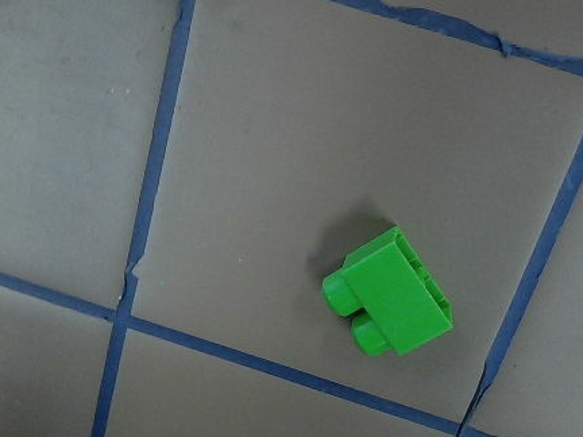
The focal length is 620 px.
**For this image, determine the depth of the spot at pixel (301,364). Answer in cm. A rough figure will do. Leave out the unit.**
41

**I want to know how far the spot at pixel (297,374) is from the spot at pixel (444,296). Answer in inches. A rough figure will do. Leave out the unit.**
4

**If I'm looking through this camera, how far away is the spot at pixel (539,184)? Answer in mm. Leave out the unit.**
350

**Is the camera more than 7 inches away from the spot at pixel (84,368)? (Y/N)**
Y

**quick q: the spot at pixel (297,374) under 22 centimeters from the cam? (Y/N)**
N

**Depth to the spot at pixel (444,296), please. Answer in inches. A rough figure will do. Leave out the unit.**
15

